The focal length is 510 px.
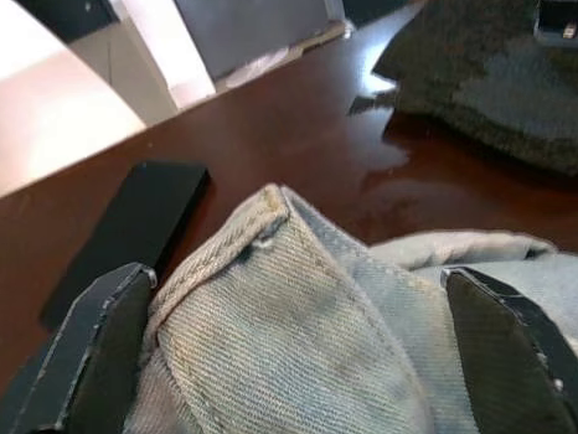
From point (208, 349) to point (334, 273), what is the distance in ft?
0.10

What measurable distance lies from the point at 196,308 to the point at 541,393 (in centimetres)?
6.0

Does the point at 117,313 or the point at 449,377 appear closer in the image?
the point at 117,313

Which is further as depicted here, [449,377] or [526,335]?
[449,377]

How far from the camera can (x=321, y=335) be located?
103mm

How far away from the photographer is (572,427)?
0.07m

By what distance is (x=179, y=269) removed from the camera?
10.4 cm

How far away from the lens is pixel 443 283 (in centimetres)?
15.5

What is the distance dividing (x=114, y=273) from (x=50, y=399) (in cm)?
2.8

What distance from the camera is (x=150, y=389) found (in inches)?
3.72

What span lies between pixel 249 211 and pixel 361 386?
43 millimetres

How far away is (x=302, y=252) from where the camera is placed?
0.348 ft

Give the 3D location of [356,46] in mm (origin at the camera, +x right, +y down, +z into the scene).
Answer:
(52, -132, 396)

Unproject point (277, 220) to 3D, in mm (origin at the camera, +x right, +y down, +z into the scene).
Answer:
(-3, 1, 110)

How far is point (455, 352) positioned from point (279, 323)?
0.137 ft

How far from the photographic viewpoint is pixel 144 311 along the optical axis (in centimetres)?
9.0

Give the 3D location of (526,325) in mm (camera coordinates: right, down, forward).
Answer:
(38, 17, 82)

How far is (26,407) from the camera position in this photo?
0.213 feet

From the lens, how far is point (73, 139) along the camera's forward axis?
0.84m

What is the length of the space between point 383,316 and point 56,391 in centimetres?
7.3
